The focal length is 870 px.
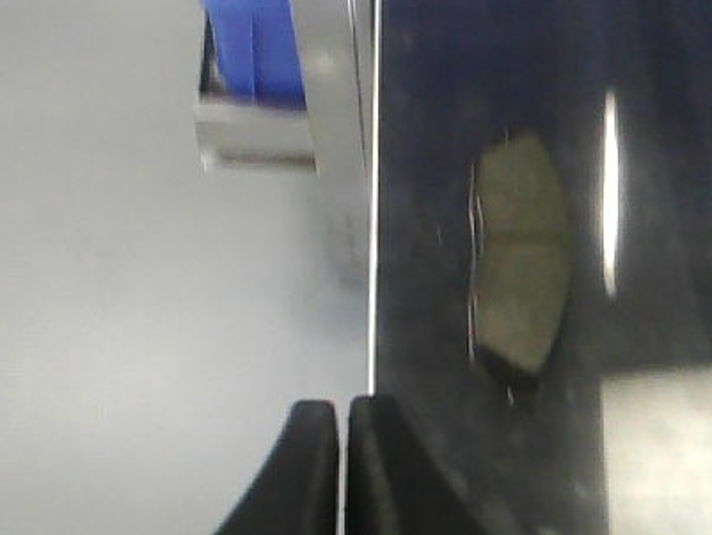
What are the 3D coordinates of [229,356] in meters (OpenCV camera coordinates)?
(-0.163, 0.115, 1.132)

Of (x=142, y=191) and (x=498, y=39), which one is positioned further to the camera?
(x=142, y=191)

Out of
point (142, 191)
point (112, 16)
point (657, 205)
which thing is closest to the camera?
point (657, 205)

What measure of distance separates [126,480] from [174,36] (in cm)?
67.2

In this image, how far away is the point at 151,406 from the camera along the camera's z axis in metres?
1.105

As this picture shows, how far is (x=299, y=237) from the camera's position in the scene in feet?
3.900

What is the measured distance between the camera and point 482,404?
0.303m

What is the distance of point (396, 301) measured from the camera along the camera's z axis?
1.054 feet

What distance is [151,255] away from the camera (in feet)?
3.897

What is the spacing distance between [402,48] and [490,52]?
0.124 ft

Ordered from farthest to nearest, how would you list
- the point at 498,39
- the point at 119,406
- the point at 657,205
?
the point at 119,406, the point at 498,39, the point at 657,205

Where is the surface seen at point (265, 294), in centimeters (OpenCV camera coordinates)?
(-12.1, 3.6, 116.6)

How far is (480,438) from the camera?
298mm

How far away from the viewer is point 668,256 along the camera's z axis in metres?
0.321

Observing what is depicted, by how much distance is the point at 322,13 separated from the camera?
621mm

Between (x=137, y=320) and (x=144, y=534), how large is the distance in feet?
0.881

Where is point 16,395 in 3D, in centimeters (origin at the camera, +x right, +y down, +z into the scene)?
(-43.4, 16.4, 112.6)

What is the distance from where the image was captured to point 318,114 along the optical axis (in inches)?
29.09

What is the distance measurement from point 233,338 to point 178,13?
547 millimetres

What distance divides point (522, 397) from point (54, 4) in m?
1.273

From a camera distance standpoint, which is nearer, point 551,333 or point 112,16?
point 551,333

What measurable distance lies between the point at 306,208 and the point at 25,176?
40.7cm

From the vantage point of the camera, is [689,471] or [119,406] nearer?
[689,471]
